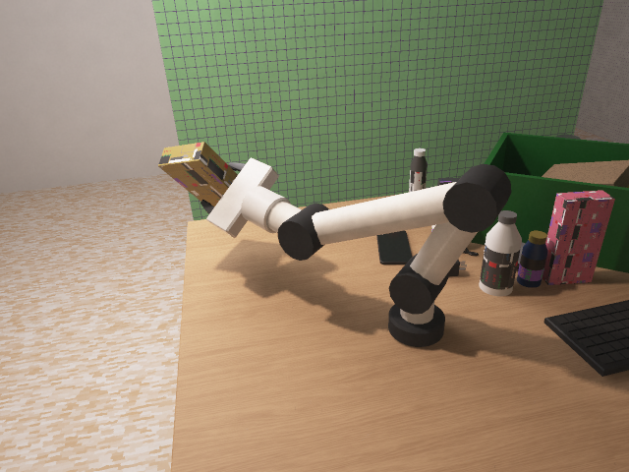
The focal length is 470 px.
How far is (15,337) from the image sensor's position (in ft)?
6.730

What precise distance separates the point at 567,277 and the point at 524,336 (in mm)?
198

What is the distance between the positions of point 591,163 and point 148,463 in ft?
4.922

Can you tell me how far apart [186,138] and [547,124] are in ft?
3.942

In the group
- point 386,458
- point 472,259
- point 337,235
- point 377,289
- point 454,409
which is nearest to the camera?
point 386,458

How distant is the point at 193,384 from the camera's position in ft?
2.340

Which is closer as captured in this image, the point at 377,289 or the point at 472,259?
the point at 377,289

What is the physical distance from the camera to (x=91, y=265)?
2571 millimetres

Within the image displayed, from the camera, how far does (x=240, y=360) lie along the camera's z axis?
2.478 feet

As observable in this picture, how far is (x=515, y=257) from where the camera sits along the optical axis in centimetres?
83.6

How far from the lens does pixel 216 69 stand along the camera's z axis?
1301mm

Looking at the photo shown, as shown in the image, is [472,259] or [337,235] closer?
[337,235]

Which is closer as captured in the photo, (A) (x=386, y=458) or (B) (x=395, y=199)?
(A) (x=386, y=458)

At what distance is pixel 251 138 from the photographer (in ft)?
4.625

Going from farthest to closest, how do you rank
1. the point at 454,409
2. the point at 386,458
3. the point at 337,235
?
the point at 337,235 > the point at 454,409 > the point at 386,458

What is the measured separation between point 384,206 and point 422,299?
15.7 cm

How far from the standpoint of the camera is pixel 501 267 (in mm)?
844

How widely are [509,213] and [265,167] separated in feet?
1.460

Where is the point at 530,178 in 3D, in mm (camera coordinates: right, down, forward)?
(430, -115, 930)

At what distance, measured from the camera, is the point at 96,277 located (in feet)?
8.048

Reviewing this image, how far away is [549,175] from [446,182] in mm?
232

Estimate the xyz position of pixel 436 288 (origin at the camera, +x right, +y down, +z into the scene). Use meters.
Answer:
(0.190, 0.082, 0.724)

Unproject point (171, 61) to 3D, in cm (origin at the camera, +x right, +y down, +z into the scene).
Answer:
(-38.8, -47.4, 126.8)
